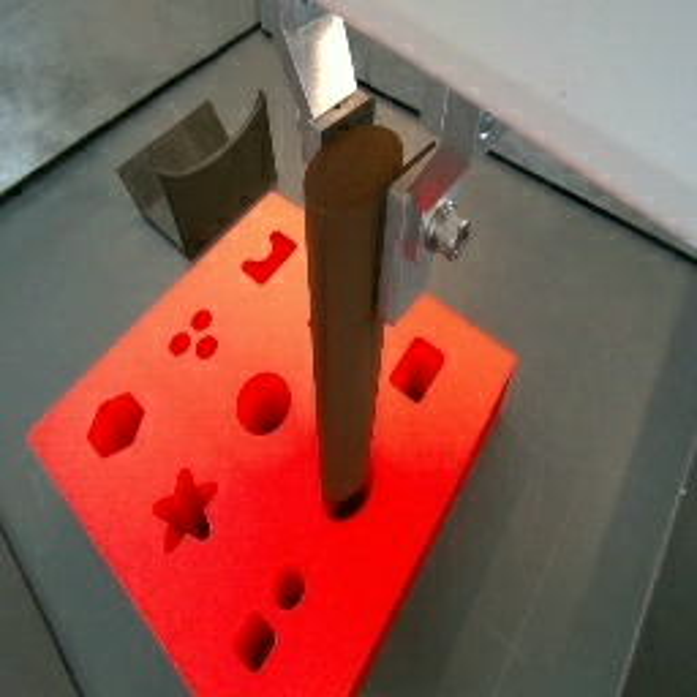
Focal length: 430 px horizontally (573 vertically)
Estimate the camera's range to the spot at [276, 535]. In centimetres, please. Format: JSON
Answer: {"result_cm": 23.7}
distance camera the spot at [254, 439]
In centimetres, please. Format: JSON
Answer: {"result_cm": 26.4}
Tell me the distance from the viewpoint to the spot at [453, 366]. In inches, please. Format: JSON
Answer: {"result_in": 11.1}
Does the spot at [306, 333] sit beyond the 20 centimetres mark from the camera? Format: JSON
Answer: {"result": true}
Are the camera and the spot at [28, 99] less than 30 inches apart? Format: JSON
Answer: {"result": true}
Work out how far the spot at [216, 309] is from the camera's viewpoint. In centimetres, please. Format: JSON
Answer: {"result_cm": 31.5}
